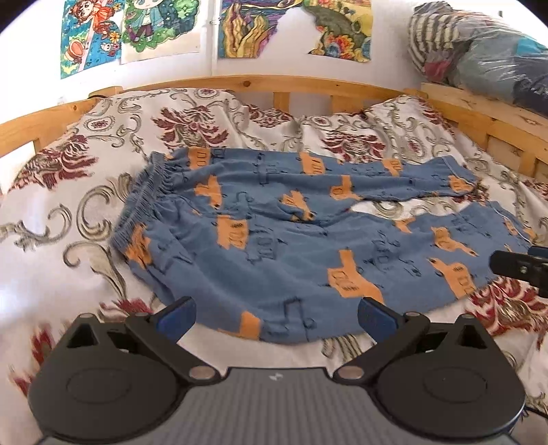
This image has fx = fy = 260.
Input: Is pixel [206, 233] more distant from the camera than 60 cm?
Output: no
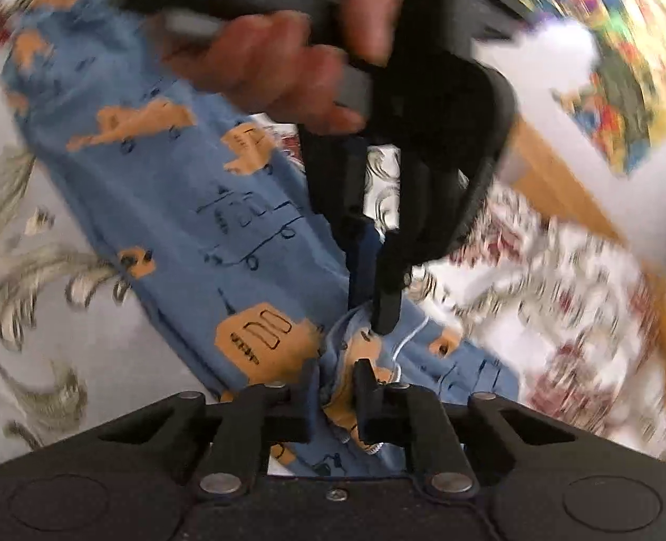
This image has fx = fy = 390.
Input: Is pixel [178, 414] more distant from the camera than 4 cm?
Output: yes
